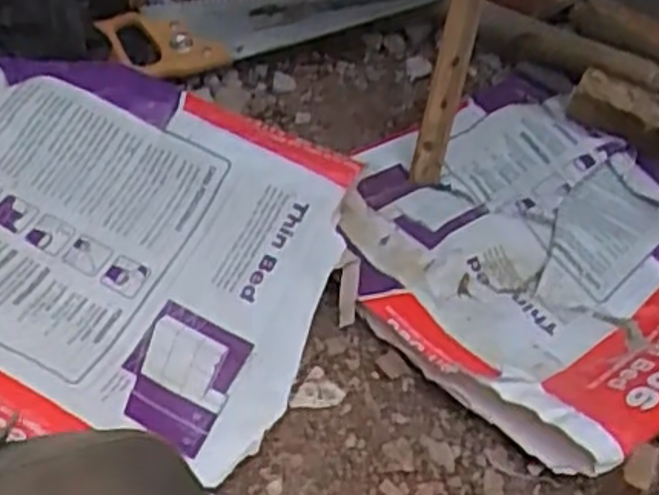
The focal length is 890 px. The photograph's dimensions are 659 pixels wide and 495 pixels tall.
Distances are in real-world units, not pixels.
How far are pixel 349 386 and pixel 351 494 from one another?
0.101 m

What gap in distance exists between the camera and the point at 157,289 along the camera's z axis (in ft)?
2.693

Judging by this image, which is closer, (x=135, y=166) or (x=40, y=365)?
(x=40, y=365)

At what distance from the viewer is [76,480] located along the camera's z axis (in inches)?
16.62

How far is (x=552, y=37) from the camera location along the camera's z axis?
1022mm

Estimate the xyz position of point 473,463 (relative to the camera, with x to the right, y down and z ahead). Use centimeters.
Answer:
(12.5, 18.8, 78.5)

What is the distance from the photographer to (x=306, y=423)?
0.793 meters

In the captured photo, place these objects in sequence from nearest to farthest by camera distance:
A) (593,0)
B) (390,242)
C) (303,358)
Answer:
(303,358)
(390,242)
(593,0)

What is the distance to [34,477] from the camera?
423 mm

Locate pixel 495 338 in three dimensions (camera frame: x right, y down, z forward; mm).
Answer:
(155, 86, 845)

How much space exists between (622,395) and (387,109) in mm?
428

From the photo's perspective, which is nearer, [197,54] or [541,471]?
[541,471]

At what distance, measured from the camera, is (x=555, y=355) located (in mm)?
841

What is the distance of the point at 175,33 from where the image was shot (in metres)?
1.018

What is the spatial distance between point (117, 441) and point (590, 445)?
442mm

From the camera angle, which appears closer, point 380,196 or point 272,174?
point 272,174

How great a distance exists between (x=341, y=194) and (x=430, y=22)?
35.0 centimetres

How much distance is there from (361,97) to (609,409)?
45.5 cm

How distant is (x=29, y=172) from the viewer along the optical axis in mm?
860

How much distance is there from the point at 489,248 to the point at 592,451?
0.241 m

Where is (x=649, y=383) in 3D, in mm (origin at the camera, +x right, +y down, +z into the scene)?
(285, 122, 815)

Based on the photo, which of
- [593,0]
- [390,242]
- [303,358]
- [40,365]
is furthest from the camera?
[593,0]

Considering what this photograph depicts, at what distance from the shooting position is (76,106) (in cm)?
86.9
